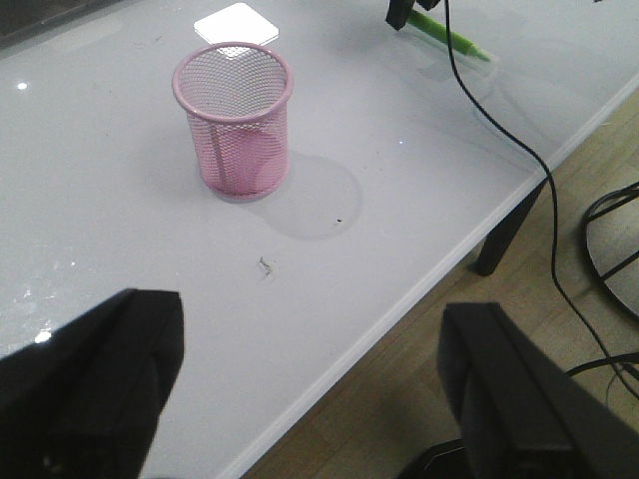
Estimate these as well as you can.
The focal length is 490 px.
For this image, determine the depth of pixel [325, 78].
a) 88.1 centimetres b) 52.0 centimetres c) 30.7 centimetres
-> b) 52.0 centimetres
Range to pixel [616, 54]?
a) 89.2 centimetres b) 141.0 centimetres c) 56.4 centimetres d) 35.7 centimetres
-> c) 56.4 centimetres
Estimate the camera's range to pixel [327, 78].
a) 77.9 centimetres b) 52.0 centimetres
-> b) 52.0 centimetres
Give me the depth of pixel [53, 261].
a) 38.7 centimetres b) 22.2 centimetres
-> a) 38.7 centimetres
Estimate the camera's range to pixel [62, 295].
a) 37.2 centimetres b) 17.7 centimetres
-> a) 37.2 centimetres
Along the viewing direction, how far away is pixel [259, 147]?
a) 37.5 centimetres b) 53.3 centimetres
-> a) 37.5 centimetres
What is the depth value of pixel [214, 371]?
a) 34.6 centimetres b) 17.0 centimetres
-> a) 34.6 centimetres
